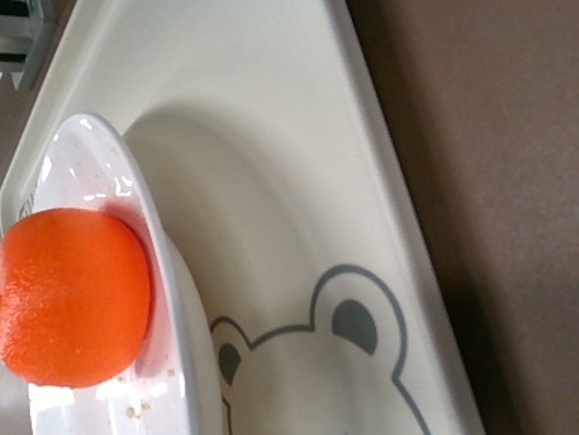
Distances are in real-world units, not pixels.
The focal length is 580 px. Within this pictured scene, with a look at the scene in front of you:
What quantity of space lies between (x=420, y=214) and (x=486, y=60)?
37 mm

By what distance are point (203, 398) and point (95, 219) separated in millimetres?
87

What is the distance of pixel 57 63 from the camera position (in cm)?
29.4

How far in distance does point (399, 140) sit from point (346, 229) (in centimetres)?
2.8

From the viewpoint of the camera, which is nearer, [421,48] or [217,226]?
[421,48]

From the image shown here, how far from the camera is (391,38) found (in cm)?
14.6

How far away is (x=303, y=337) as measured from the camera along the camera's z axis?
17.7cm

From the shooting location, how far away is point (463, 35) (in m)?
0.131

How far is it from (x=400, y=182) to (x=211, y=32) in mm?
97

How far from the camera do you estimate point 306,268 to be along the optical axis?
6.85 inches

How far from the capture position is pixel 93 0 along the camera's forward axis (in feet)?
0.850

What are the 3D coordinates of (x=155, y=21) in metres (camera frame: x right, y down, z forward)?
(-0.053, -0.076, 0.233)

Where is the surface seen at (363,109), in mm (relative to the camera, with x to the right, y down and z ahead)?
(17, -26, 145)

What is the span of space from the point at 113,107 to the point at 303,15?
138 millimetres

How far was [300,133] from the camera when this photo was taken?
171mm

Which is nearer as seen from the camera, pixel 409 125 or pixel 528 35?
pixel 528 35

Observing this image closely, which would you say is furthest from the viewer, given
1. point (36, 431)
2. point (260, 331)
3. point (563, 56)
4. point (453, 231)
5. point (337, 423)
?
point (36, 431)

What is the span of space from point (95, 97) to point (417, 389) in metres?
0.218

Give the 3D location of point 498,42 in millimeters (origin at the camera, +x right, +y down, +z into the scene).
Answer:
(42, -35, 125)

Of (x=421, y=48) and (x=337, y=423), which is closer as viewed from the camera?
(x=421, y=48)

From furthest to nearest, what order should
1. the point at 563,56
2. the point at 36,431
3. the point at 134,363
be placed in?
the point at 36,431 > the point at 134,363 > the point at 563,56

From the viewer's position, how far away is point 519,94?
12.2cm

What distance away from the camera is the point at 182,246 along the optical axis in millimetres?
233
